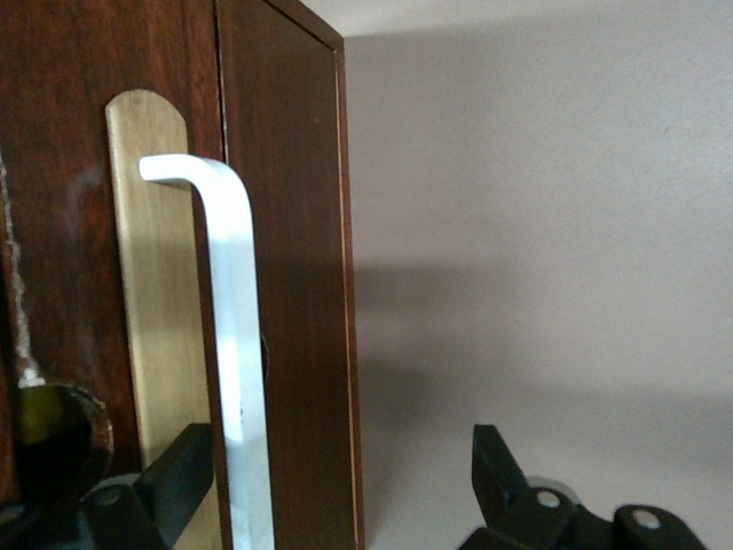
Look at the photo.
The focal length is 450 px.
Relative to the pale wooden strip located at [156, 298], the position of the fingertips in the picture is lower.
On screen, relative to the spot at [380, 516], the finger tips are higher.
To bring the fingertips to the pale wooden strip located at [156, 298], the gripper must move 5.9 cm to the left, 5.8 cm up and 1.5 cm back.
